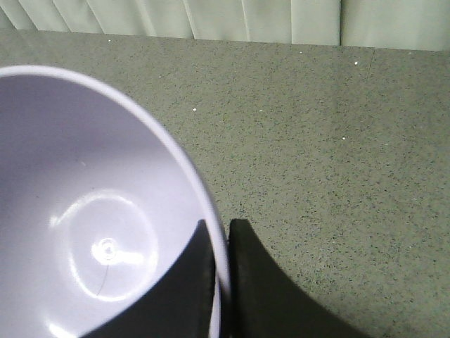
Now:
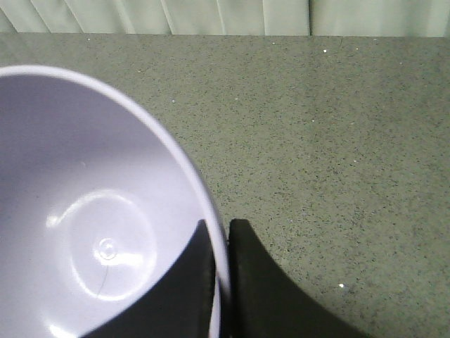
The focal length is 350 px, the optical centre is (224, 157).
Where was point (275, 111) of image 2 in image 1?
[303, 126]
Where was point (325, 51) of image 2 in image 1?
[356, 63]
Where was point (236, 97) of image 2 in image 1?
[261, 109]
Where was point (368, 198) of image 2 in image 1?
[405, 230]
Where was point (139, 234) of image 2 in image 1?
moved
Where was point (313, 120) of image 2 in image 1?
[343, 137]
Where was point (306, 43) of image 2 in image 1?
[336, 53]
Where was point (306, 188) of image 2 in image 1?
[337, 213]
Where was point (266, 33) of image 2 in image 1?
[293, 41]
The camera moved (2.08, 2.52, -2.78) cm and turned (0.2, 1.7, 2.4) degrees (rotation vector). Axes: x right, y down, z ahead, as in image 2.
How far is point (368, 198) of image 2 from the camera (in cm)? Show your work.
Match in image 1: (405, 230)
Lens distortion: small
Corrected for the turn = (405, 230) rotated by (-0.2, -1.7, -2.4) degrees = (395, 223)
Shift in x = 395 - 368 = 27 px
Pixels from centre = 395 - 224 = 171 px
Depth = (focal length × move right - pixels from centre × move ahead) / shift = (350 × 2.08 - 171 × (-2.78)) / 27 = (728 - (-475.38)) / 27 = 1203.38 / 27 = 44.6 cm
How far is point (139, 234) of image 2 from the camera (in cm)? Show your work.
Match in image 1: it moved, so can't triangulate
Depth by eye ≈ 16.3 cm
